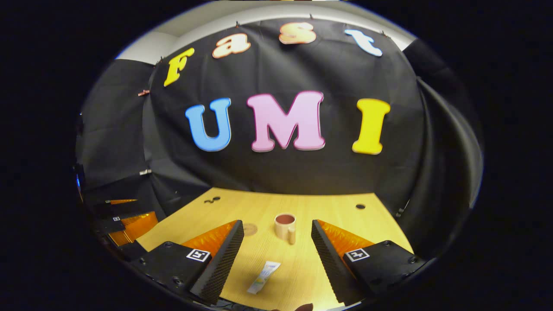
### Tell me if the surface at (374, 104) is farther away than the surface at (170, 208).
No.

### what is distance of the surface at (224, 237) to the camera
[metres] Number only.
0.097

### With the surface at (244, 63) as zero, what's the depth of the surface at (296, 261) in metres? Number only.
-0.220

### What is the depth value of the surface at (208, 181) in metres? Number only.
0.900

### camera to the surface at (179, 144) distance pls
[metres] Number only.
0.768

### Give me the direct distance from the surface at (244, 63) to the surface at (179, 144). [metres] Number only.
0.700

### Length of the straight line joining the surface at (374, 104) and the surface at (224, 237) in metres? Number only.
0.739

